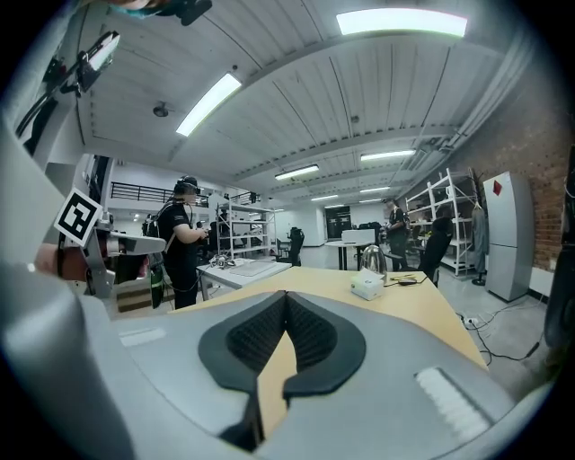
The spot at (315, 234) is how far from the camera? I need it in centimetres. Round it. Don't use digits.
five hundred thirty-three centimetres
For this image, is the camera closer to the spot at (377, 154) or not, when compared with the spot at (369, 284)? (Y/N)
N
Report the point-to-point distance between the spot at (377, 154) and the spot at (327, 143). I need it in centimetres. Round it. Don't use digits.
one hundred six centimetres
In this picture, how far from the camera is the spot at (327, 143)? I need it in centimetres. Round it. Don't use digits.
two hundred fifty-four centimetres
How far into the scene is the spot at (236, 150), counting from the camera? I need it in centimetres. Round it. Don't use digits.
two hundred sixty-one centimetres
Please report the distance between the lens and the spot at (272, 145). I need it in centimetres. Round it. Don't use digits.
two hundred sixty centimetres
